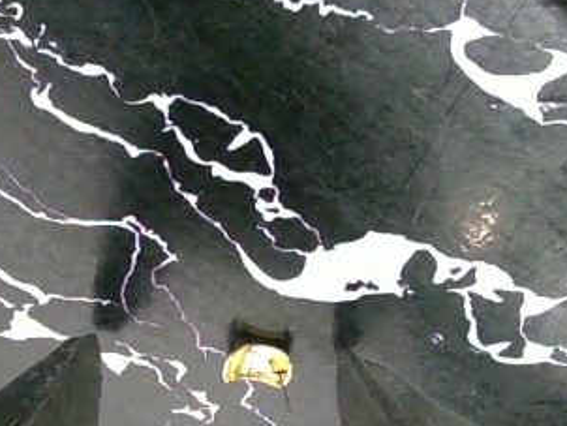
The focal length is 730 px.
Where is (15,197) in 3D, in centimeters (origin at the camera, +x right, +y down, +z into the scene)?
(-5.2, -0.3, 14.0)

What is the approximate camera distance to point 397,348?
0.507ft

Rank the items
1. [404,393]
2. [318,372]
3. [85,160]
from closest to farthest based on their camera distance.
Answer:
[404,393] < [85,160] < [318,372]

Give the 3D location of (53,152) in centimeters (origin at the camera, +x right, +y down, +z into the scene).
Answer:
(-4.3, -1.1, 13.6)

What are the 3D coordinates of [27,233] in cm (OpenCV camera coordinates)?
(-5.1, 0.4, 14.3)

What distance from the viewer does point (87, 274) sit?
14.7 cm

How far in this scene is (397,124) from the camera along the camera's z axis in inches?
5.24

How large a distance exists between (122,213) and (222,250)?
0.068 feet

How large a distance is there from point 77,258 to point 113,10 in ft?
0.163

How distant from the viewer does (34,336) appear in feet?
0.506

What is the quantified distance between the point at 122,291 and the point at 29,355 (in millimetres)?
29

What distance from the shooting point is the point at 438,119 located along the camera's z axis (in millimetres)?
133

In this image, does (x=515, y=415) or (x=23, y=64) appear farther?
(x=515, y=415)

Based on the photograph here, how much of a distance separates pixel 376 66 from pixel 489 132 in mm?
24

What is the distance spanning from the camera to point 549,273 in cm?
14.6

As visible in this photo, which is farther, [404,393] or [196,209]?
[196,209]

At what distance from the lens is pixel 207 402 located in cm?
16.2

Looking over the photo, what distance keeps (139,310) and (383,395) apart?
6.0cm

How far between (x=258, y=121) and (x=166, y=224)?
0.091 feet

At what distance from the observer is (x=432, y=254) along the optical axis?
14.5 cm

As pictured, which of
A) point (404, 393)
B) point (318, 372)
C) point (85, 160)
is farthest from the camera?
point (318, 372)

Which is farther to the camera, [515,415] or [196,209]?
[515,415]

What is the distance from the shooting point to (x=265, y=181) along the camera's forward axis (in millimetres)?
138
